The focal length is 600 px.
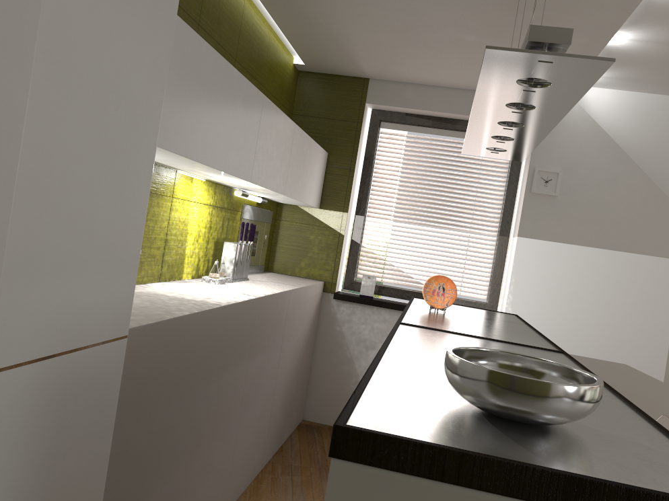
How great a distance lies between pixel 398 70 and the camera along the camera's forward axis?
422 centimetres

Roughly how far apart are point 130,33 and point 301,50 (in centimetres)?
281

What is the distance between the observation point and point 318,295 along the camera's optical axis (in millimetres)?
4412

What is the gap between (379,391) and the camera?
124 centimetres

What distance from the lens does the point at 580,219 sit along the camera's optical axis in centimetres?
417

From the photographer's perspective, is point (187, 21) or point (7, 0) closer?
point (7, 0)

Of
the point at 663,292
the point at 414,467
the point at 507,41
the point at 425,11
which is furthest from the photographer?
the point at 663,292

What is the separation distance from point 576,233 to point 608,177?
44cm

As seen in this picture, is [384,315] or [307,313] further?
[384,315]

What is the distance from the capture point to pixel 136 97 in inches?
59.9

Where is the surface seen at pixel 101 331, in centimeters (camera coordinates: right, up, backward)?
(-60, -21, -154)

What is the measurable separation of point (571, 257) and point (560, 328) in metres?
0.51

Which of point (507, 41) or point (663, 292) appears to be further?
point (663, 292)

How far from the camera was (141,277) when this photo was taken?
106 inches

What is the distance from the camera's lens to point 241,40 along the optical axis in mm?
3392

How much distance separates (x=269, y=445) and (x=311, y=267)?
1.45m

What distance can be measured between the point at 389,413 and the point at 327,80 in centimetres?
387

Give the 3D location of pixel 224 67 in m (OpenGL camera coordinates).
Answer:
(-0.44, 0.73, -2.37)

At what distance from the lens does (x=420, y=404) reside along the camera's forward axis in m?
1.18

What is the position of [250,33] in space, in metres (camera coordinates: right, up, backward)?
(-0.49, 1.27, -3.51)

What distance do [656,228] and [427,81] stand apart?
1.89 metres

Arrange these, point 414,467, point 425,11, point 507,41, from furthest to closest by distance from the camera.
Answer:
point 507,41, point 425,11, point 414,467

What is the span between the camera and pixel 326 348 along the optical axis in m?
4.59
